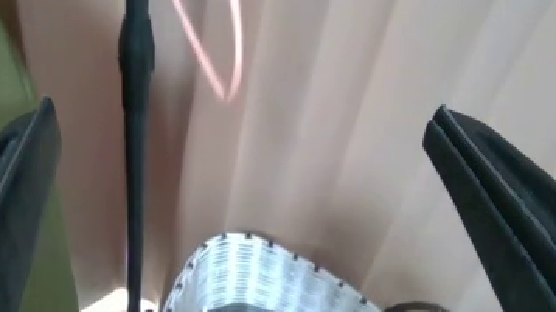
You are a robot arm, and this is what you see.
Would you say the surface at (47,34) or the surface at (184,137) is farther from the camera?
The surface at (184,137) is more distant.
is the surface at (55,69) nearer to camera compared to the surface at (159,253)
Yes
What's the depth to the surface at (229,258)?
Roughly 76.8cm.
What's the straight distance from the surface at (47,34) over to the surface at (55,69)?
~5.2cm
